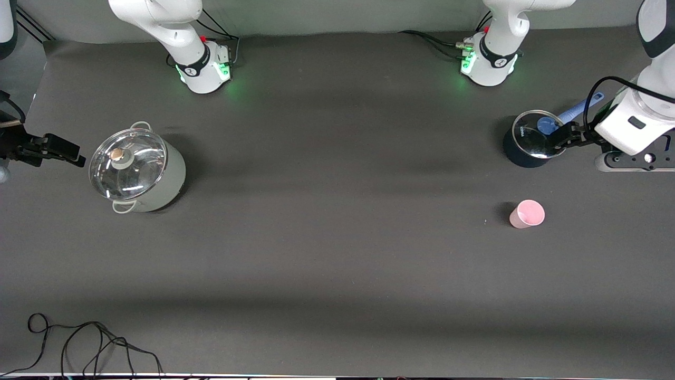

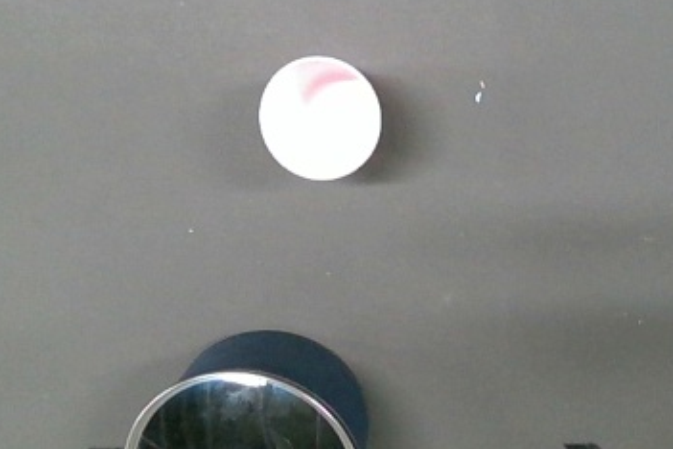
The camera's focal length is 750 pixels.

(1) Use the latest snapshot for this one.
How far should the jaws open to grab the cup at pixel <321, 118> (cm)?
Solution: 7.7
